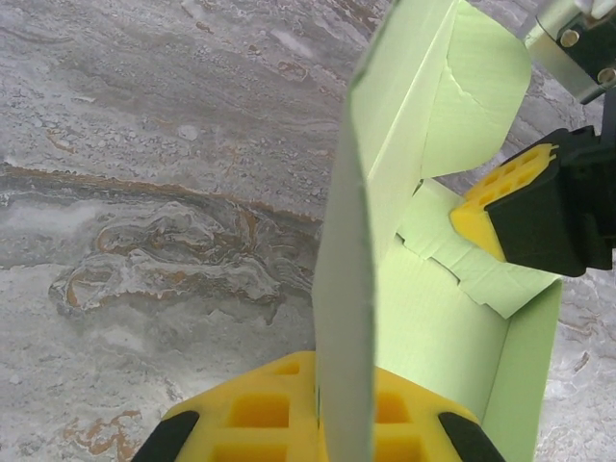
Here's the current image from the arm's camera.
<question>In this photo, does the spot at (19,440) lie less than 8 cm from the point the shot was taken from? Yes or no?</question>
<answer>no</answer>
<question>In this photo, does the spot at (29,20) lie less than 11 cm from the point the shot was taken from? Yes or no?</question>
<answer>no</answer>
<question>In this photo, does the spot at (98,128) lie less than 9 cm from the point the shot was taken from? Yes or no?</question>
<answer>no</answer>
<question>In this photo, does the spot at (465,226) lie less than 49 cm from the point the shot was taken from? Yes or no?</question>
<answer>yes</answer>
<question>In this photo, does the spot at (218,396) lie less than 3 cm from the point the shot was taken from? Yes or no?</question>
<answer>no</answer>
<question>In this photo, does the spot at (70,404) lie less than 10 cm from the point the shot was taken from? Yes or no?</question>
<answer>no</answer>
